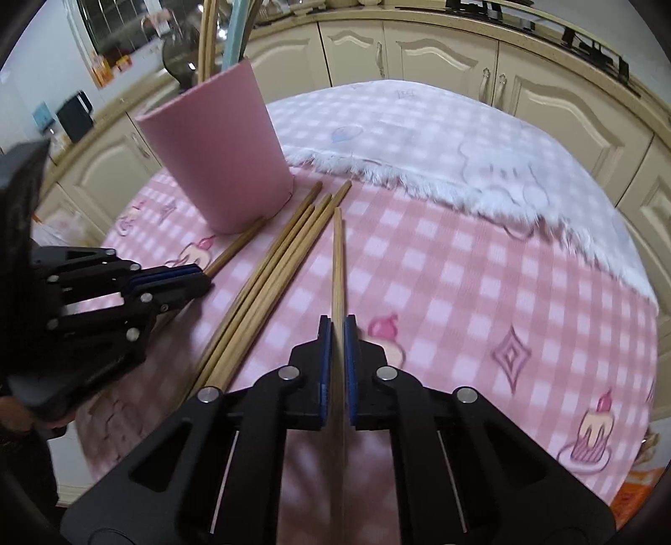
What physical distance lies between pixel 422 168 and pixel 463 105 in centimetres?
14.0

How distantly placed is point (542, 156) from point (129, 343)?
0.334 m

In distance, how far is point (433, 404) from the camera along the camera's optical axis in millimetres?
69

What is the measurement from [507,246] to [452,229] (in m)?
0.039

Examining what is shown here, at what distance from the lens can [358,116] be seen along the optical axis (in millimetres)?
244

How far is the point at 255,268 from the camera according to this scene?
16.1 cm

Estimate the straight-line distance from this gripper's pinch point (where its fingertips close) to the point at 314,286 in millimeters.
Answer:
32

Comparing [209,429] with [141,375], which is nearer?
[209,429]

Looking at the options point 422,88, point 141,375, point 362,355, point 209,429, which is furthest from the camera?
point 422,88

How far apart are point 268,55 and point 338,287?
43.77 inches

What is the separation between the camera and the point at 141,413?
11.5 centimetres

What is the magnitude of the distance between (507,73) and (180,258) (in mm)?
713

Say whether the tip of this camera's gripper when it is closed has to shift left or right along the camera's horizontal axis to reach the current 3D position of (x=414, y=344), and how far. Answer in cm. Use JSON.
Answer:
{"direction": "right", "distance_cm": 3.7}

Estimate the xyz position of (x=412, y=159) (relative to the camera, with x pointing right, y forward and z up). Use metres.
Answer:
(0.060, 0.192, 0.079)

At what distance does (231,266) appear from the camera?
168 millimetres

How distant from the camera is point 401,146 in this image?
203mm

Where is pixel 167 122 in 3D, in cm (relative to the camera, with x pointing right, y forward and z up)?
(-9.0, 10.1, 7.2)

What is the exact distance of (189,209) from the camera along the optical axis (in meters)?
0.214

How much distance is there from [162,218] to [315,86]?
111.8 centimetres

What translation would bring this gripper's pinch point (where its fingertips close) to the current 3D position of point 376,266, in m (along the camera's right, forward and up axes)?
(0.021, 0.020, 0.032)

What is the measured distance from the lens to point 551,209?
14.2 cm

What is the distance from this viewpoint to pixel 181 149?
117 mm

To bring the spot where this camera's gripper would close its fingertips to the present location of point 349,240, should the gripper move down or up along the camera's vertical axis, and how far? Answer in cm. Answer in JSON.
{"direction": "up", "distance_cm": 4.7}

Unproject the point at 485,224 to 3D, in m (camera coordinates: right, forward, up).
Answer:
(0.097, 0.151, 0.022)

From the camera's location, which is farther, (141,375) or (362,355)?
(141,375)

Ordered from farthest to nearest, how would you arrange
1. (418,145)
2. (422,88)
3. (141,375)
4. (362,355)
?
(422,88) → (418,145) → (141,375) → (362,355)
